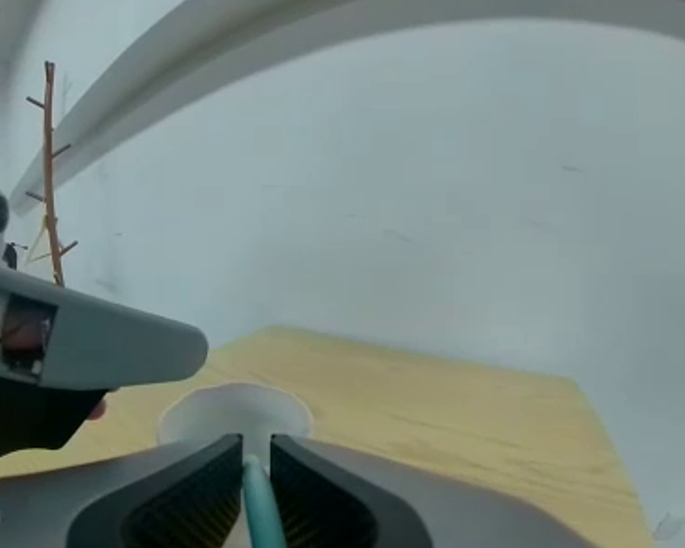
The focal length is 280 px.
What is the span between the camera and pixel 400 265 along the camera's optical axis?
505mm

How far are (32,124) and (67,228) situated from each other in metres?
0.676

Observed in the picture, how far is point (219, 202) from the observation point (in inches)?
25.01

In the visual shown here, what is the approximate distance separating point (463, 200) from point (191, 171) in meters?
0.641

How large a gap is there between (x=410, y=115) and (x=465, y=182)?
144 mm

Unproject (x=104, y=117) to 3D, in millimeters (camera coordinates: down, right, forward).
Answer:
(-671, -891, 783)

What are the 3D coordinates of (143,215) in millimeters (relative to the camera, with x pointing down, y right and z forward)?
(-211, -641, 763)

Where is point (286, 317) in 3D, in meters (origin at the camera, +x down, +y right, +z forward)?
(0.096, -0.122, 0.606)

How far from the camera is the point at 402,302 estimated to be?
1.675 ft

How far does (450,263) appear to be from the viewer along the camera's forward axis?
47.6 cm

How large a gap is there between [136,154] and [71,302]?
3.297 feet

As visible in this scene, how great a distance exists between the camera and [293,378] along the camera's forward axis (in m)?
0.396

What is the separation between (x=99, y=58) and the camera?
53.5cm

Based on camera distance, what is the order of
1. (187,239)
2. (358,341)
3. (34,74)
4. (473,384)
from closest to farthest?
(473,384), (358,341), (187,239), (34,74)

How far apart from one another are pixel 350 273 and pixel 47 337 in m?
0.500

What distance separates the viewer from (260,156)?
578 mm

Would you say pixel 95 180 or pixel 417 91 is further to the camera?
pixel 95 180

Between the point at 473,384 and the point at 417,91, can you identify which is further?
the point at 417,91

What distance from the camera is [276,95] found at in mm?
543

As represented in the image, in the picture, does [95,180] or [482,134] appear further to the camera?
[95,180]

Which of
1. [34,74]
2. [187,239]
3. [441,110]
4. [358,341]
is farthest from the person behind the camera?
[34,74]

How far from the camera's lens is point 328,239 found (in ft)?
1.795

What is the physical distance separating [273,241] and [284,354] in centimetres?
25.2
